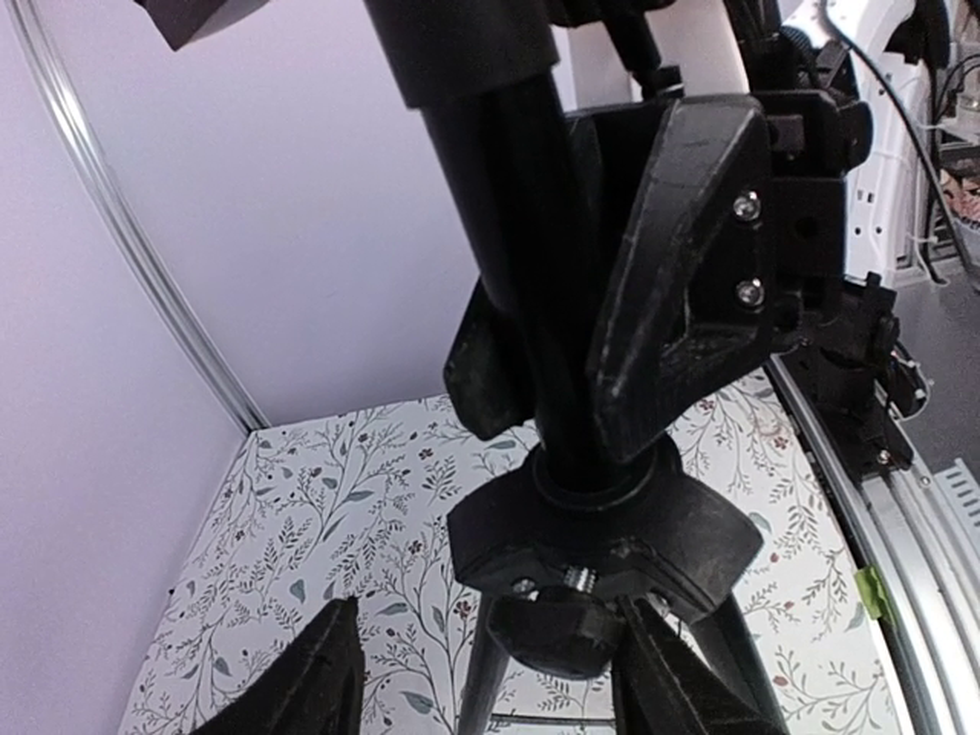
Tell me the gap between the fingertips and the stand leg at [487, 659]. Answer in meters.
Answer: 0.068
